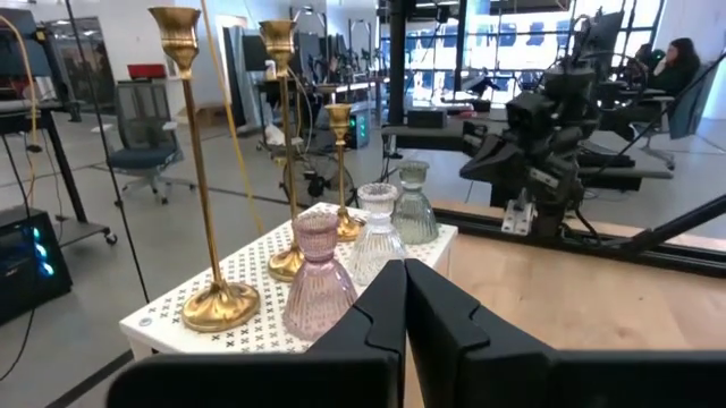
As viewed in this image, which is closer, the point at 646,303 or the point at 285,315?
the point at 285,315

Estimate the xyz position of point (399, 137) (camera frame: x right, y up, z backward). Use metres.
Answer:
(0.105, 0.217, -1.140)

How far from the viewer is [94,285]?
2083mm

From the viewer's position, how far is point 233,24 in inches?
201.22

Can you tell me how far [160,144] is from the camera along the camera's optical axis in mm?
3492

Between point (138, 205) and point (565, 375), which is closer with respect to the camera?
point (565, 375)

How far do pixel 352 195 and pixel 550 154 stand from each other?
2253 millimetres

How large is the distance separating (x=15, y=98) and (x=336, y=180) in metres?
1.95

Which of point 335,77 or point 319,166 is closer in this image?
point 319,166

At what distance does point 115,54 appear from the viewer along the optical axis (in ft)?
15.01

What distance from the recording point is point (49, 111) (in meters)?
2.15

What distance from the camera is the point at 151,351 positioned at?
0.31 metres

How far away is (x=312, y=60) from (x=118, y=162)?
108.04 inches

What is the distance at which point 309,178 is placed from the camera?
266.8 cm

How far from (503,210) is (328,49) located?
470.1 cm

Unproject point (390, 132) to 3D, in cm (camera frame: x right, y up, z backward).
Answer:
(7.7, 23.5, -114.3)

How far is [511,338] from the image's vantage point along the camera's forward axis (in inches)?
2.41

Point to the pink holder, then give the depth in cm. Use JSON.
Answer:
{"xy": [314, 289], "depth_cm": 29.1}
